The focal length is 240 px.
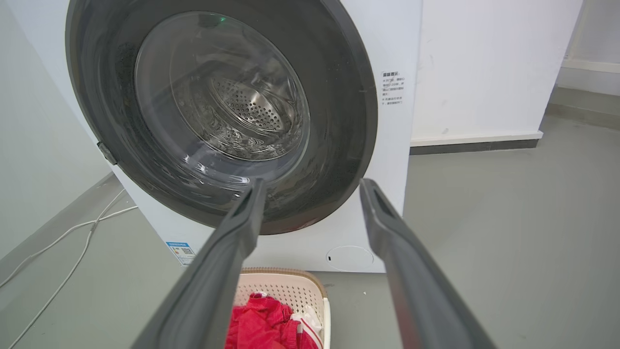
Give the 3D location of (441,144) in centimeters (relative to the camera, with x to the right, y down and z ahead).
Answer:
(58.0, -11.4, 102.3)

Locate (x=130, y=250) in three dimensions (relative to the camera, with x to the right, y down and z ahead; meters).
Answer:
(-0.666, 0.302, 0.878)

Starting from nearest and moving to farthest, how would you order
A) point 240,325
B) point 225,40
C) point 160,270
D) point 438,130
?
1. point 225,40
2. point 240,325
3. point 160,270
4. point 438,130

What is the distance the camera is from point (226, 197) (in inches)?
19.27

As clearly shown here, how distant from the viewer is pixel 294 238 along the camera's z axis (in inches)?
22.61

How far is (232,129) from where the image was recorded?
463mm

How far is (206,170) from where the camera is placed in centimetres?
48.7

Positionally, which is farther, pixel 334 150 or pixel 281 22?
pixel 334 150

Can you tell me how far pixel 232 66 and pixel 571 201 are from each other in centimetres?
105.8

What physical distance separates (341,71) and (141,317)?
805 millimetres

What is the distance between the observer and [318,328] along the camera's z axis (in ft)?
1.695

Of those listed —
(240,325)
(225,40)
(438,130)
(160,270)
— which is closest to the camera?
(225,40)

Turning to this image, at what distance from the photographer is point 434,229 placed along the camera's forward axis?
738mm

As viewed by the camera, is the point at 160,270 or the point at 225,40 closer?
the point at 225,40

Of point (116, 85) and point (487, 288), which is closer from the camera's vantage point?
point (116, 85)

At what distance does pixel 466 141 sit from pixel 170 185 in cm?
109.9

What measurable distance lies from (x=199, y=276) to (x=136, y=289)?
901 millimetres

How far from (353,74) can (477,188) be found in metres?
0.811

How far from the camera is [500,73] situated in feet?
2.743

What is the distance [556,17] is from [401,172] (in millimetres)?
851

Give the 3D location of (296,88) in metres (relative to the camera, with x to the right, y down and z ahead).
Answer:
(-0.017, -0.123, 0.358)

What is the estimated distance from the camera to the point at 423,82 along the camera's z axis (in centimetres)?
88.3

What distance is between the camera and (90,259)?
87.4 centimetres
